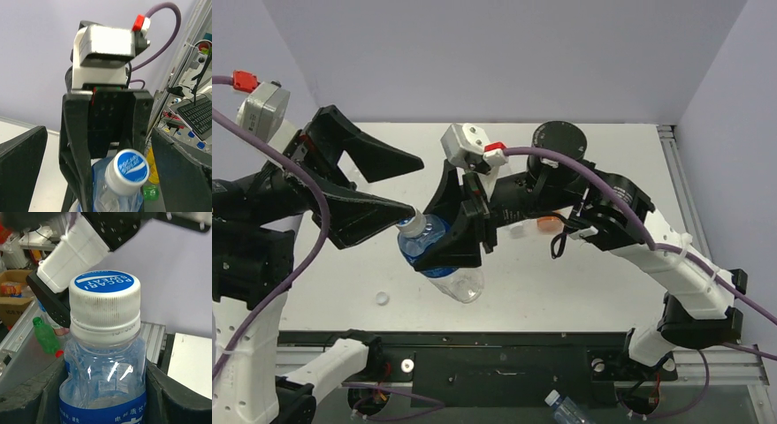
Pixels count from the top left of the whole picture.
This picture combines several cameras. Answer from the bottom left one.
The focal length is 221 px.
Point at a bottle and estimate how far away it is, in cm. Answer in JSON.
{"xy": [103, 399], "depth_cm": 9.2}
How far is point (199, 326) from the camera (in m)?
0.736
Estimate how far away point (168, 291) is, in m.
0.672
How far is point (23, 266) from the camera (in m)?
2.237
